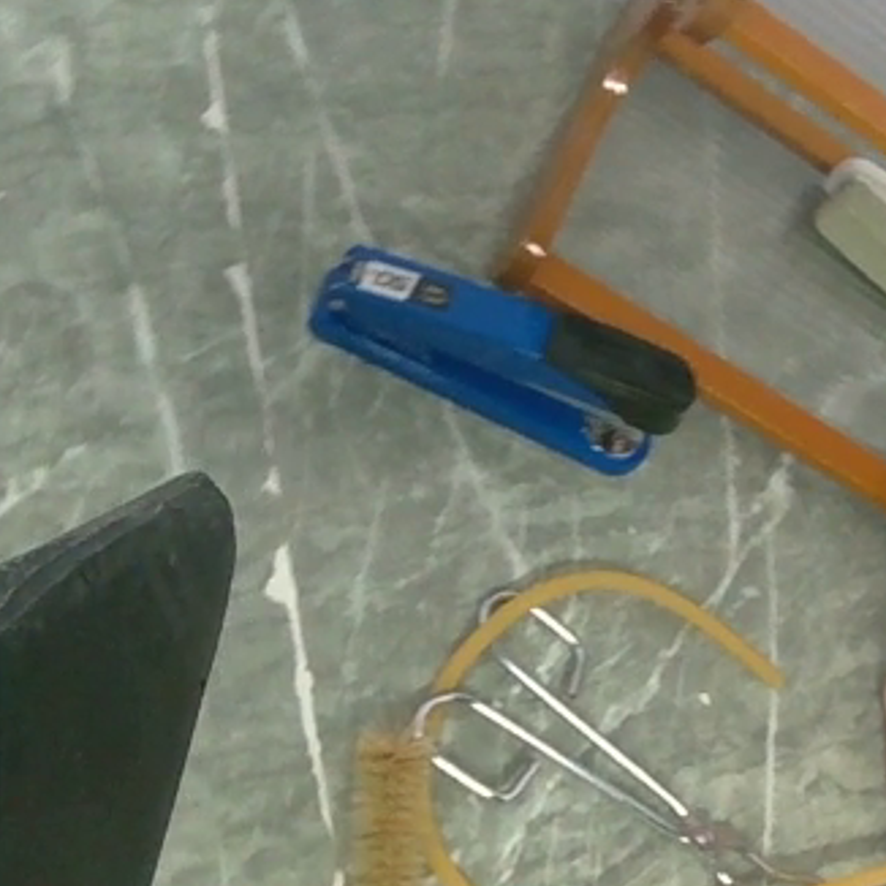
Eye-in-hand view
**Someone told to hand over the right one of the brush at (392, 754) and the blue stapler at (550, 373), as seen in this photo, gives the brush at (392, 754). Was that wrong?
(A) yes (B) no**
(A) yes

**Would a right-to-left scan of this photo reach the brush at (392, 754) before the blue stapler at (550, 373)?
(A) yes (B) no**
(B) no

